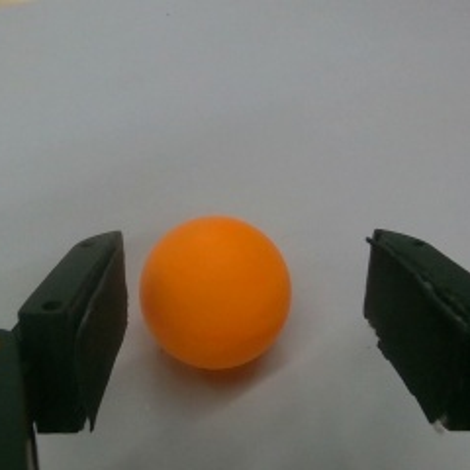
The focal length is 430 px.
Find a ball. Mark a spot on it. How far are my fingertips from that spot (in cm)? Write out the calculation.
Where the fingertips would meet: at (242, 263), depth ~ 11.4 cm
Ball: at (214, 292), depth ~ 9.9 cm
Ahead = object depth - fingertip depth = 9.9 - 11.4 = -1.5 cm
Right of the fingertips ~ -0.8 cm
Down from the fingertips ~ 0.6 cm
Distance = sqrt(ahead**2 + right**2 + down**2) = sqrt((-1.5)**2 + (-0.8)**2 + 0.6**2) = 1.8 cm
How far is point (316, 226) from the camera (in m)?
0.154
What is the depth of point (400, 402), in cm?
12.1
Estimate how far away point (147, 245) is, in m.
0.144
